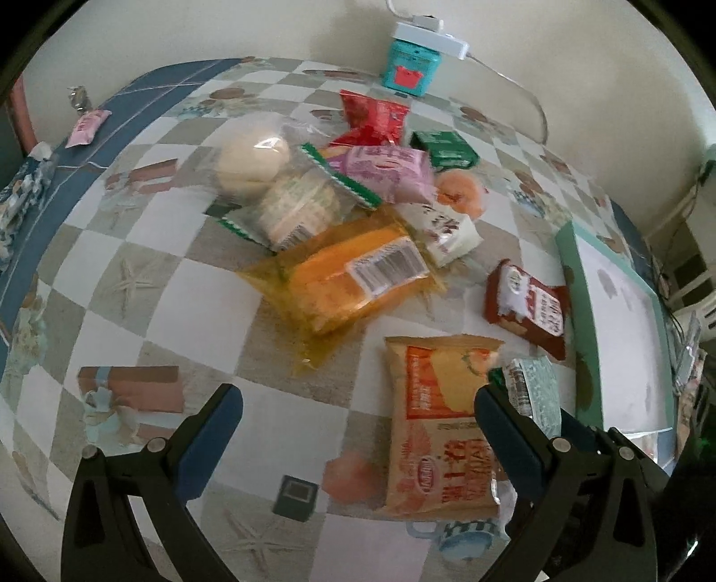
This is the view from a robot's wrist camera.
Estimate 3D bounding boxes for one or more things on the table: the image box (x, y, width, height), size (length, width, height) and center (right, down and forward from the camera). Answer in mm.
1. orange bread package: [238, 206, 200, 162]; [93, 56, 40]; [-6, -4, 153] mm

